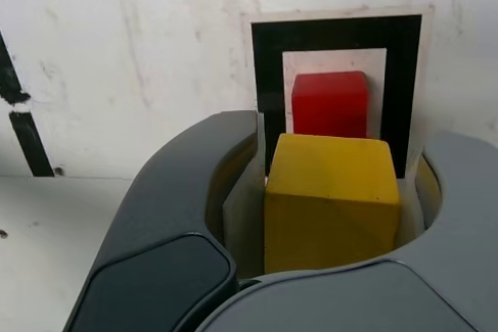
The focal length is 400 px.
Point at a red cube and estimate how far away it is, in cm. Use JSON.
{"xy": [329, 101], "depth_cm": 21.4}
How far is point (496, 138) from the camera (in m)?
0.250
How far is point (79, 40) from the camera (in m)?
0.260
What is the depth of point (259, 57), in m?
0.247
